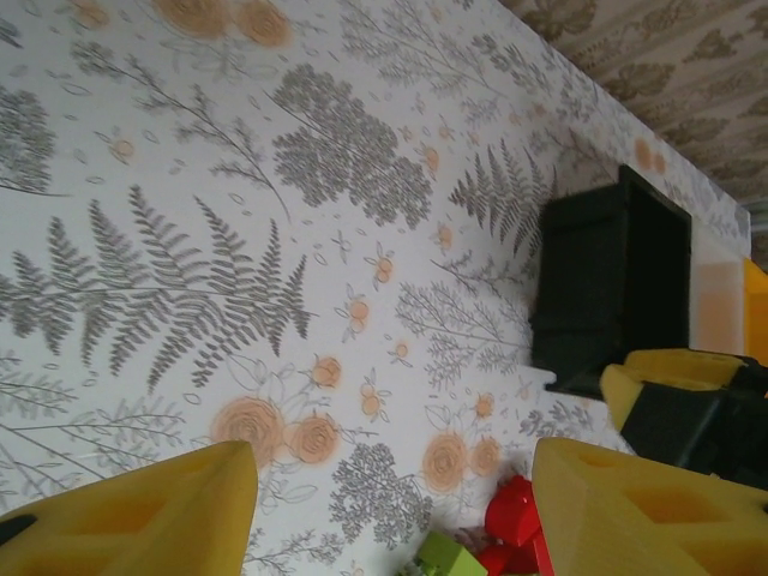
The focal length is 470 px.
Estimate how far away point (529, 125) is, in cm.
42.1
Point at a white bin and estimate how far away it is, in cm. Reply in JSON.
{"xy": [719, 301], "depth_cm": 47.4}
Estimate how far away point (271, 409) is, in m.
0.261
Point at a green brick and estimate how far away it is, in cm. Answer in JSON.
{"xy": [447, 558], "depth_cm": 29.3}
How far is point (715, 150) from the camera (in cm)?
62.2
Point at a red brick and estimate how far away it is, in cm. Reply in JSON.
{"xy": [516, 510], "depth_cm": 33.2}
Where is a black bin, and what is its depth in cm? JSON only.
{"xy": [606, 282], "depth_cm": 34.5}
